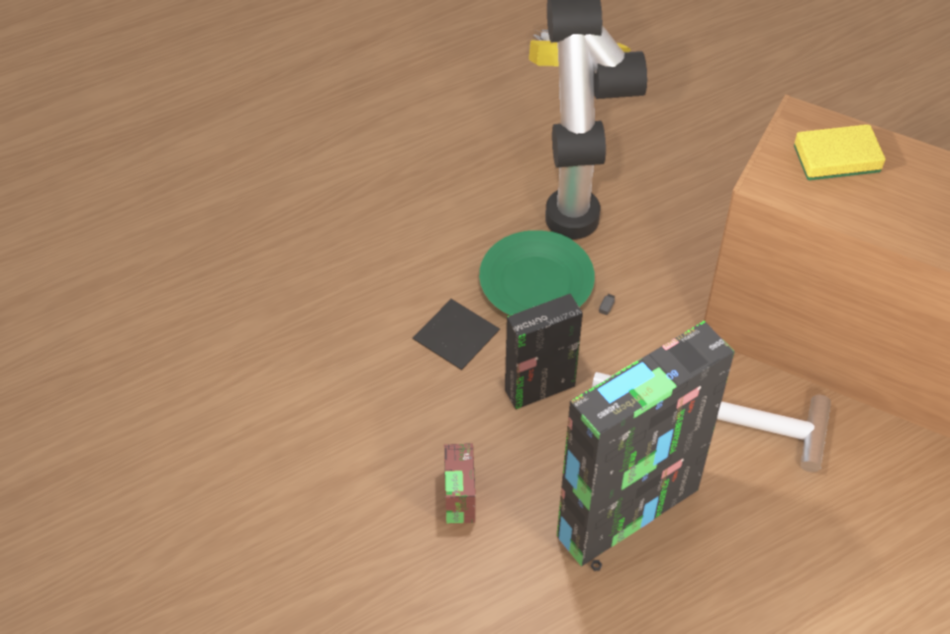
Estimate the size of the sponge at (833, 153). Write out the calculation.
Physical size: about 10.4 cm
Edges: (798, 157), (879, 148)
Apparent size = sqrt((879 - 798)^2 + (157 - 148)^2) = 81 px
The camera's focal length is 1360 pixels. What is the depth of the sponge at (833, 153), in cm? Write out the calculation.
Depth = focal length * physical size / apparent size = 1360 * 10.4 / 81 = 174.6 cm
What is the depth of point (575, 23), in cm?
188.4
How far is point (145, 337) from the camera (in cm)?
197.4
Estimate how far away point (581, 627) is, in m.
1.71
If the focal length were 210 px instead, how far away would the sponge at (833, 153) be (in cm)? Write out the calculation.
Depth = focal length * physical size / apparent size = 210 * 10.4 / 81 = 27.0 cm
